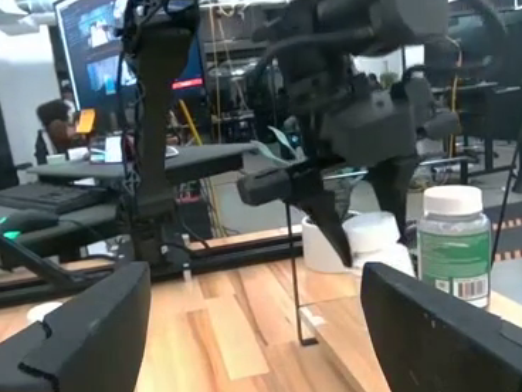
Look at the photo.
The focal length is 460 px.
Input: does the gripper need to shift right to line up with the cap at <450, 199>
Output: Yes.
Input: I need the distance from the fingertips to the green label.
Output: Around 0.369m.
Input: Looking down the gripper's axis, how far ahead of the tips is the cap at <450, 199>?
Output: Around 0.296m.
